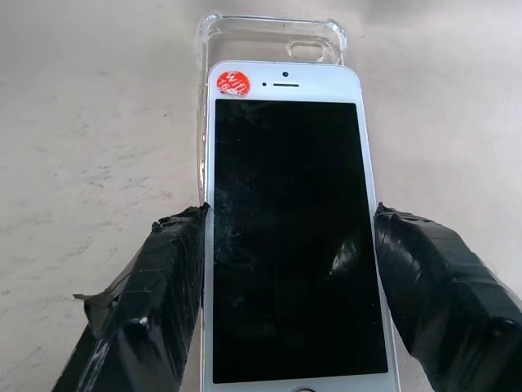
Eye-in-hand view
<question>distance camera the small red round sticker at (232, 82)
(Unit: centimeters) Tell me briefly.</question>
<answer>In camera coordinates, the small red round sticker at (232, 82) has a depth of 11.8 centimeters.</answer>
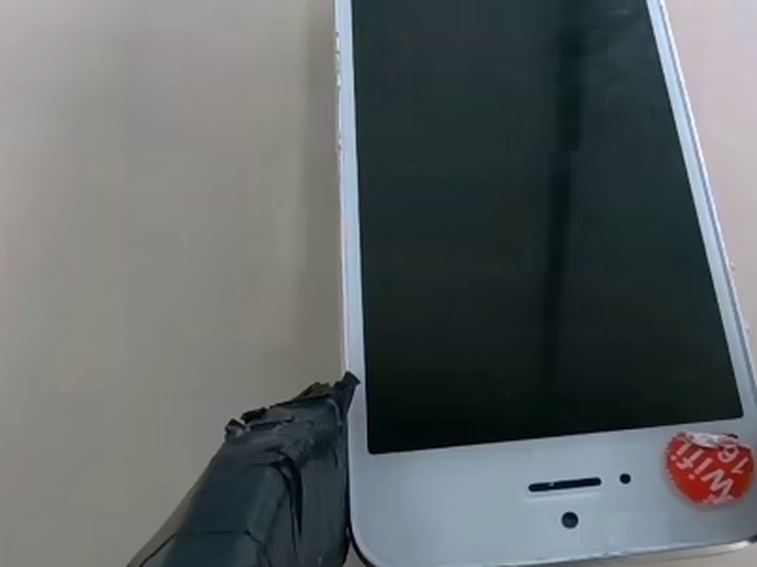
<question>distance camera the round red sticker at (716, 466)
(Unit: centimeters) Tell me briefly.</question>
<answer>In camera coordinates, the round red sticker at (716, 466) has a depth of 9.5 centimeters.</answer>
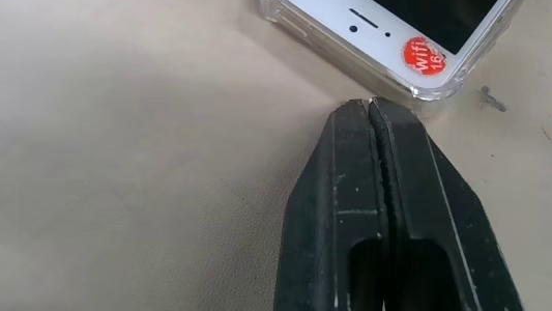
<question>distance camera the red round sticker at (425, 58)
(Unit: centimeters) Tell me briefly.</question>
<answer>In camera coordinates, the red round sticker at (425, 58) has a depth of 10.6 centimeters.</answer>
